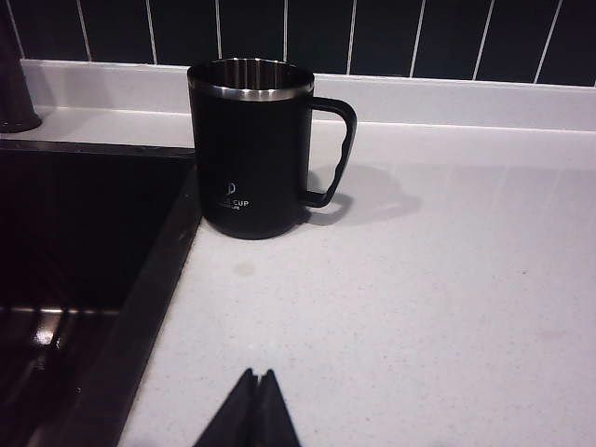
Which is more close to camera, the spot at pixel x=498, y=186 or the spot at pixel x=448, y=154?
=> The spot at pixel x=498, y=186.
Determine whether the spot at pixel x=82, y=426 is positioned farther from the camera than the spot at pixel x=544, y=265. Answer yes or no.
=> No.
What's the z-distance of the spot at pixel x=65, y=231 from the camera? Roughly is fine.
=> 45 centimetres.
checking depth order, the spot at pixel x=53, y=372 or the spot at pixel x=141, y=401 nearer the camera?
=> The spot at pixel x=141, y=401.
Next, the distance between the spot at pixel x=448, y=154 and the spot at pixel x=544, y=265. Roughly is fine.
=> 20 centimetres.
